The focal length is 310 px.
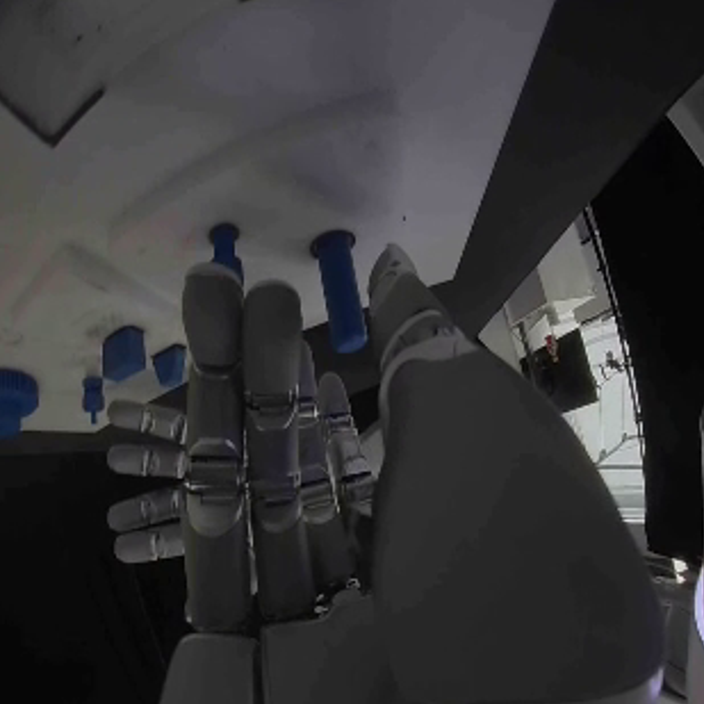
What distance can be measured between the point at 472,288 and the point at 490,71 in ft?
0.708

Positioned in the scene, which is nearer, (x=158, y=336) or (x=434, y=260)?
(x=158, y=336)

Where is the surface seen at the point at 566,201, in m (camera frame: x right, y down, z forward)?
(0.140, -0.089, 0.170)

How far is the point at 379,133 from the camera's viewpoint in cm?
10.1

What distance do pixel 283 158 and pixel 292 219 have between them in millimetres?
30

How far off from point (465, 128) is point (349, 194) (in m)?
0.051

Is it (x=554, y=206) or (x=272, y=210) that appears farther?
(x=554, y=206)

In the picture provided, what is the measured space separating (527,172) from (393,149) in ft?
0.272

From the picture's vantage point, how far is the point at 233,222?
114mm

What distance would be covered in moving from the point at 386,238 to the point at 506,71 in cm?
9.1

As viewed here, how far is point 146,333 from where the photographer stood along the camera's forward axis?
156mm

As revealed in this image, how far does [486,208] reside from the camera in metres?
0.165

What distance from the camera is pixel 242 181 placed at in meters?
0.099

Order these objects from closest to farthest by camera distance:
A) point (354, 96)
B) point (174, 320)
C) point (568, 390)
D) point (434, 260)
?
point (354, 96)
point (174, 320)
point (434, 260)
point (568, 390)

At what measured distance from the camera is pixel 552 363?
1.525 m

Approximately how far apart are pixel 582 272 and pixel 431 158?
1.804 meters

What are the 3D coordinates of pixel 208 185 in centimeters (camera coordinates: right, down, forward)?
(-4.9, -4.5, 9.5)

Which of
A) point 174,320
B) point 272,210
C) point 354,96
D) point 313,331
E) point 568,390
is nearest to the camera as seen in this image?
point 354,96

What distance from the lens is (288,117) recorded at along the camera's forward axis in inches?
3.32

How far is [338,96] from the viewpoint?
8.4 centimetres

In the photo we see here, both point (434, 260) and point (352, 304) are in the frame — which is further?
point (434, 260)

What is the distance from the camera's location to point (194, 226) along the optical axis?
0.109 m

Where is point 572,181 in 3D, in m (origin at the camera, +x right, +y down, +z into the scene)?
(0.129, -0.090, 0.148)
